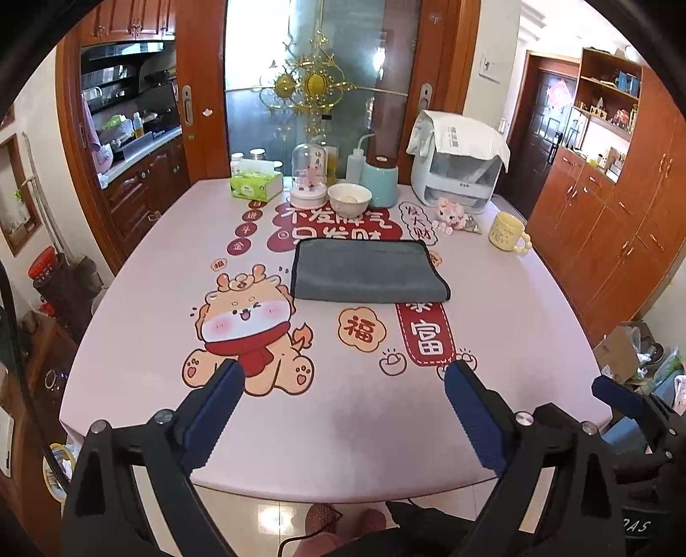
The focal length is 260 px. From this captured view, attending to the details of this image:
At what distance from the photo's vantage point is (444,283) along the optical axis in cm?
48.7

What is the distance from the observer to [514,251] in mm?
651

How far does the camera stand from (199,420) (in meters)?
0.071

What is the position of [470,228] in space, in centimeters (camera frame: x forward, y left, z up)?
(69.0, -37.5, 18.1)

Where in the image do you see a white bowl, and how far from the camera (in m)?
(350, 198), 0.665 m

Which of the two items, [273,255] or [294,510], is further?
[294,510]

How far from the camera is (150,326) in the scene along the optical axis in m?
0.392

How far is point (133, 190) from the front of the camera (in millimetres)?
1171

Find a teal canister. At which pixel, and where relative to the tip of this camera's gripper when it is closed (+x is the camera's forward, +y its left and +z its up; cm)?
(380, 178), offset (51.9, -10.5, 33.1)

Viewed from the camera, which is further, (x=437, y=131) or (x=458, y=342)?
(x=437, y=131)

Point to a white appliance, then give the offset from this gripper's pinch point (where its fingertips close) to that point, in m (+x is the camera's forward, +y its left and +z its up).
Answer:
[459,163], offset (0.523, -0.346, 0.406)

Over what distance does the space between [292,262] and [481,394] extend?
0.488 meters

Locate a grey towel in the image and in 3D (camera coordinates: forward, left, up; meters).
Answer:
(369, 270), at (0.514, -0.055, 0.039)

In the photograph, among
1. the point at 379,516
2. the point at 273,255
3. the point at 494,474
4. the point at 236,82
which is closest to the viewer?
the point at 494,474

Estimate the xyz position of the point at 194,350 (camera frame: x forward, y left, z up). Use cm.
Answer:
(37.4, 23.9, -9.7)

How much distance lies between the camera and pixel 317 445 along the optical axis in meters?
0.299

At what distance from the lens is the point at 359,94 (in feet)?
2.201

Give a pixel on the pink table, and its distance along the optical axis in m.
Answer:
[129, 364], 0.332 m

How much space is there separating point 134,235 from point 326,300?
154.2 centimetres

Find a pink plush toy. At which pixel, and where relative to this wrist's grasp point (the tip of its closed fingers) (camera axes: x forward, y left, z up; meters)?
[450,214], offset (0.508, -0.291, 0.235)

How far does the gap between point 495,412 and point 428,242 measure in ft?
1.970

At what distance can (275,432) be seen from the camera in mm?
306

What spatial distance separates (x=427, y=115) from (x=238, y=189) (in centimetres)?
58.9
